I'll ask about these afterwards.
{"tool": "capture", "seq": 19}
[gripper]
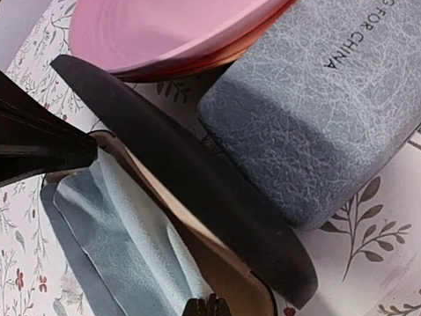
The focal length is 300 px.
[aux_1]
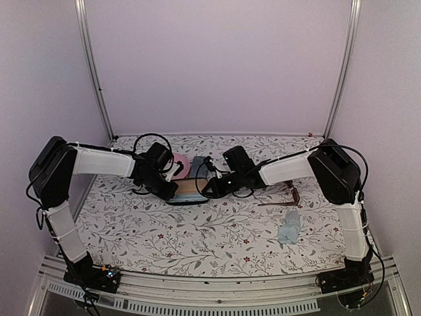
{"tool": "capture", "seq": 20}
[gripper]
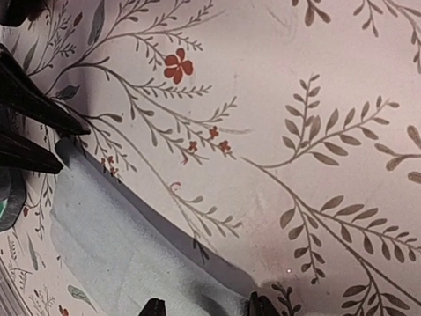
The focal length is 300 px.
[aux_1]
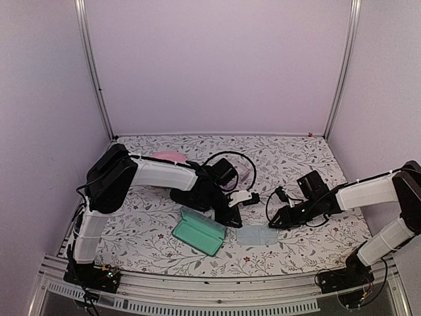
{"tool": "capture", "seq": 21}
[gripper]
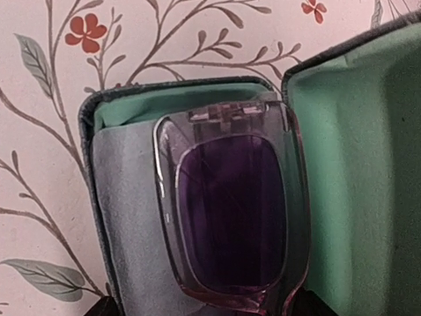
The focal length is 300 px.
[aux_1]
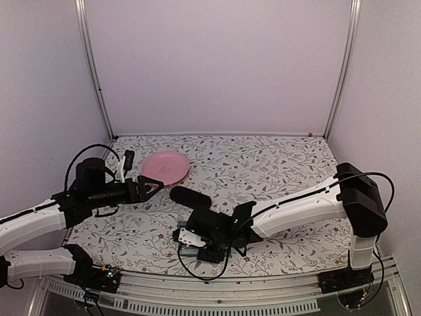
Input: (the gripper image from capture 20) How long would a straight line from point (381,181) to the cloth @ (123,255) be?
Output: approx. 0.112 m
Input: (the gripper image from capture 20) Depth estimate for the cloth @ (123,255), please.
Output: approx. 0.132 m
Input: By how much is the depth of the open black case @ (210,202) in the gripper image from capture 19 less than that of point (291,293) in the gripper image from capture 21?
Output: 0.036 m
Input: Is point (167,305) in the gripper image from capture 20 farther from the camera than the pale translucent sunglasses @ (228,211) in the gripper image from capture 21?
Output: yes
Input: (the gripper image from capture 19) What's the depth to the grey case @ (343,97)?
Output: approx. 0.087 m
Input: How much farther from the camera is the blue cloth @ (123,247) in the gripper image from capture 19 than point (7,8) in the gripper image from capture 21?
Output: 0.052 m
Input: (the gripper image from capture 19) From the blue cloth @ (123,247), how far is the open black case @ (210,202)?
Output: approx. 0.101 m
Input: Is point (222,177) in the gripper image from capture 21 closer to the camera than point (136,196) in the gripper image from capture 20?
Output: yes
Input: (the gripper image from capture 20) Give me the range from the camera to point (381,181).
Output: approx. 0.074 m
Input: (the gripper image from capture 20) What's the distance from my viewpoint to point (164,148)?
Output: approx. 0.117 m
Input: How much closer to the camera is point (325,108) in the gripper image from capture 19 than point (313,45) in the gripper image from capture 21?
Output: 0.037 m
